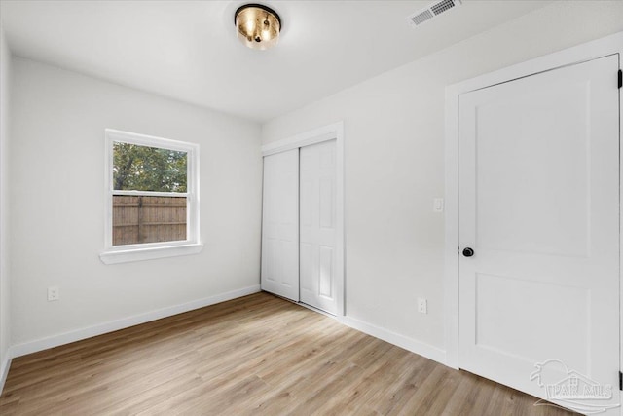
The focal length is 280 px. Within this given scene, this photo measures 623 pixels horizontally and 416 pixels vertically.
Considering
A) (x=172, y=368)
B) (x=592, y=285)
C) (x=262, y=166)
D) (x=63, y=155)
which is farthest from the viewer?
(x=262, y=166)

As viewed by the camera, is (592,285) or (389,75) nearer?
(592,285)

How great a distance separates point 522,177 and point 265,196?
3086 mm

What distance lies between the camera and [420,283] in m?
2.37

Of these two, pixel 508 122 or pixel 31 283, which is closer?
pixel 508 122

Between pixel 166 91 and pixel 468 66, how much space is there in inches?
115

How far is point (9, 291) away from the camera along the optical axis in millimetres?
2262

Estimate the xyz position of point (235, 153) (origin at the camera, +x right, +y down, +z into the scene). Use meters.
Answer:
(-1.06, -0.76, 3.82)

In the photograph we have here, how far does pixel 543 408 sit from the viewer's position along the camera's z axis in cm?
171

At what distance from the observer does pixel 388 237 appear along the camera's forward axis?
2592 millimetres

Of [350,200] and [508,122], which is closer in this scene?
[508,122]

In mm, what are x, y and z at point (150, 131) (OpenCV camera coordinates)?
(-1798, -858, 3080)

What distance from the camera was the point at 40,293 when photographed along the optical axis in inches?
96.1

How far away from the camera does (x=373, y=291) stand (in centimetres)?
272

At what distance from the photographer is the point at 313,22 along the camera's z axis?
1928 millimetres

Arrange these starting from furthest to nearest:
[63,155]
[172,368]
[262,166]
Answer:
[262,166] > [63,155] > [172,368]

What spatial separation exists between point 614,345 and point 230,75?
3420 millimetres

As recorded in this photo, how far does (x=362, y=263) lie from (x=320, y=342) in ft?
2.78

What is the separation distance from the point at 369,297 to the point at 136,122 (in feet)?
10.1

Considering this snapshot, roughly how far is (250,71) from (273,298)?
2.80m

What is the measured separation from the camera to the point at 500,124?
6.39 feet

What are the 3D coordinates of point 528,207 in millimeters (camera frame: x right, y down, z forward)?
(1446, -6, 1842)

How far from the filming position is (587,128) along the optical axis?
1.65 m
